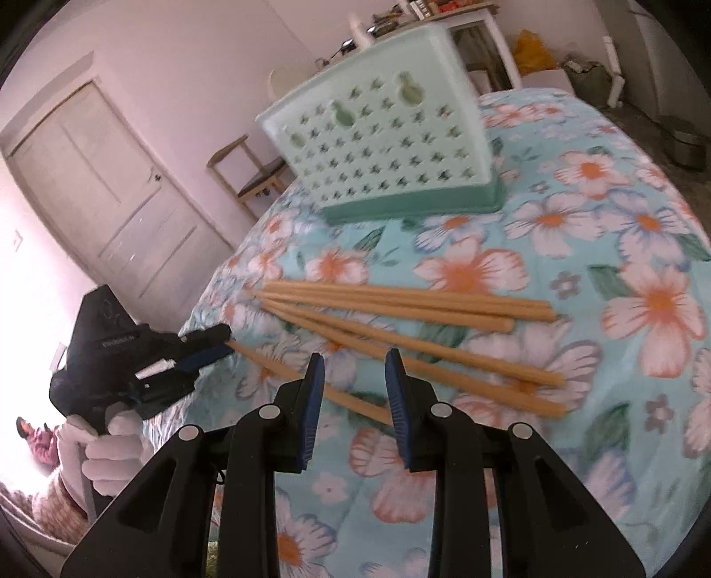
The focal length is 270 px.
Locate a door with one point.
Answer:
[116,195]

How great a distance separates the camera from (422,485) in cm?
9.0

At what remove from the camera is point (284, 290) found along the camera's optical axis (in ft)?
0.77

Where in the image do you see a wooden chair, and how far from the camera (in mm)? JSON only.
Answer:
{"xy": [253, 174], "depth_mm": 1647}

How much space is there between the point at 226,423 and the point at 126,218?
1.80m

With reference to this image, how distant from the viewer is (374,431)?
0.389 ft

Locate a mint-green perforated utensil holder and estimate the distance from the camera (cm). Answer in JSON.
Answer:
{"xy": [381, 142], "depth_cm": 18.2}

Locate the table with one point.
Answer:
(622, 248)

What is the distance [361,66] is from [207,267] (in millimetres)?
1887

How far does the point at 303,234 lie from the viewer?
0.28 meters

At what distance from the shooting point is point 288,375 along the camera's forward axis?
16.8 centimetres

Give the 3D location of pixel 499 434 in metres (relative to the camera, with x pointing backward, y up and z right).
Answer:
(-0.068, -0.044, 0.046)

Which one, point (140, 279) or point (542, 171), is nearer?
point (542, 171)

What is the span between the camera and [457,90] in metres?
0.12

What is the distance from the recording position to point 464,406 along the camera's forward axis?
10.6 centimetres

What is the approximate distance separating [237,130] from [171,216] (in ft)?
2.43

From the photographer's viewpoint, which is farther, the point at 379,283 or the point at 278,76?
the point at 278,76

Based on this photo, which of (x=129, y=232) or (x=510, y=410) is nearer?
(x=510, y=410)

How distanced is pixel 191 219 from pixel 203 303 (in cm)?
163.7

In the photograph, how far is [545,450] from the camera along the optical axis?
2.09 inches

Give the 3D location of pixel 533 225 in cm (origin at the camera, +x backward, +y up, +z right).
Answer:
(-14.1, 4.3, 11.4)
